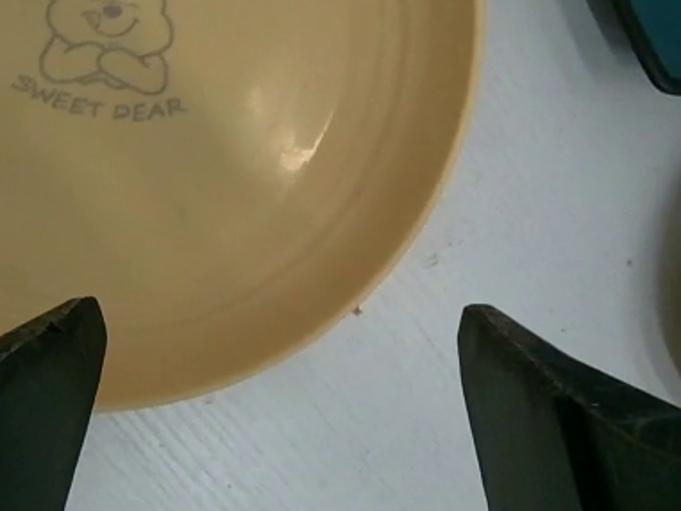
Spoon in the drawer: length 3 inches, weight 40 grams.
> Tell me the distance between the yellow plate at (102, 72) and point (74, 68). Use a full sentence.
Point (74, 68) lies at a distance from the yellow plate at (102, 72) of about 0.008 m.
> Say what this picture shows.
A yellow plate with a cartoon bear printed on it sits on a white surface, with two dark gripper fingers reaching in from the bottom.
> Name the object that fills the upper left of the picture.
It is a yellow plate.
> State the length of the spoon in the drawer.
The spoon in the drawer is 3 inches long.
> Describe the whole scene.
A shiny yellow plate printed with a cartoon bear and the words "SWEET DEAR" lies on a white surface with a few small specks on it. Two dark gripper fingers come in at the lower left and lower right. Part of a teal object with a dark edge shows in the top right corner.
